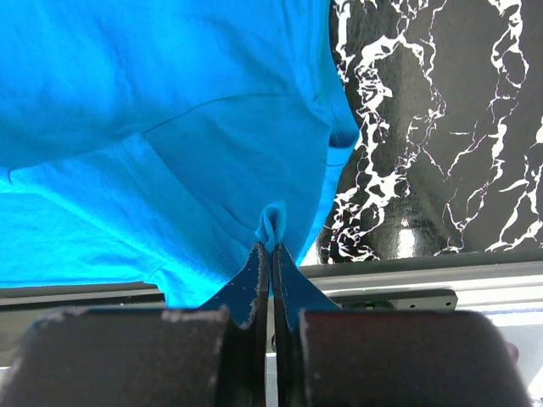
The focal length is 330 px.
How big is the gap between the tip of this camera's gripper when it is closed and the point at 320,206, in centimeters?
15.5

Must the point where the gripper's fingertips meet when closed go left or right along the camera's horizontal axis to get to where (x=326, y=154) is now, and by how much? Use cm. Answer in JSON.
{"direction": "right", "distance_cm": 4.2}

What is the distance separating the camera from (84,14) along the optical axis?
0.696 ft

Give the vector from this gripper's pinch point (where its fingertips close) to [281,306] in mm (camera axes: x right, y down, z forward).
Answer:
(3, 5, -67)

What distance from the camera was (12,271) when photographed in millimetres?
366

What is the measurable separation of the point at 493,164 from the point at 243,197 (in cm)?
21.6

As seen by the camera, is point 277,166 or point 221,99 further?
point 277,166

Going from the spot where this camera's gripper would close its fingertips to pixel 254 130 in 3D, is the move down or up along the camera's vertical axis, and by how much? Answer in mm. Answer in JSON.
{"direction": "up", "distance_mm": 79}

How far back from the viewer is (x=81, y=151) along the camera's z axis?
26.4cm

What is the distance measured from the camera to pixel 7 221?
323mm

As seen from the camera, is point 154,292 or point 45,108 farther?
point 154,292

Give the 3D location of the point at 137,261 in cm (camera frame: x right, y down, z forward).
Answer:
(-14.7, 5.8, 35.3)

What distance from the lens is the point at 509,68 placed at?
0.236 metres

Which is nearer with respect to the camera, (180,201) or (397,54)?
(397,54)

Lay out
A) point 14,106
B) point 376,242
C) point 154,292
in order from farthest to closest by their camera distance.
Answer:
point 154,292
point 376,242
point 14,106

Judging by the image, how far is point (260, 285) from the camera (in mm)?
96

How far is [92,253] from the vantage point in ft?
1.141

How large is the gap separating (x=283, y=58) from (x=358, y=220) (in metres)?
0.166

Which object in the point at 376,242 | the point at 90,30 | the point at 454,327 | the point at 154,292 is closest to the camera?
the point at 454,327

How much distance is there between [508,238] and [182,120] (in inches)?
13.09

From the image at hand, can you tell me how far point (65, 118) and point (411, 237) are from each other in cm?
32.7

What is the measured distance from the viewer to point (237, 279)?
0.101 meters

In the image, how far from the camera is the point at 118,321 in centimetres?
3.4

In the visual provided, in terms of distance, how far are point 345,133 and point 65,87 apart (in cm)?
21.3

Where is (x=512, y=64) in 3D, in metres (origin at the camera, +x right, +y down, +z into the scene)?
(0.170, -0.102, 0.234)

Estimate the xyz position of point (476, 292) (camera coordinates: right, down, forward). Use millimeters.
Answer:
(235, 100, 384)

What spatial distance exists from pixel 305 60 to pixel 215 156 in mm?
102
